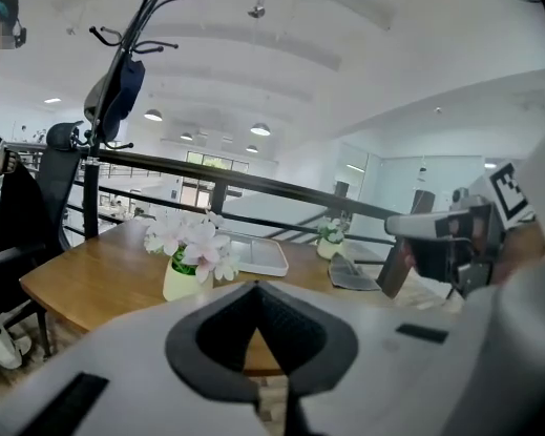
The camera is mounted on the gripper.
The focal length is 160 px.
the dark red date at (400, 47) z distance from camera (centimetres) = no dark red date in this image
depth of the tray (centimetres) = 55.2
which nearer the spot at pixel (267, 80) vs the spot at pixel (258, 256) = spot at pixel (258, 256)
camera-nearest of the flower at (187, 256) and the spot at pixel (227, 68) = flower at (187, 256)
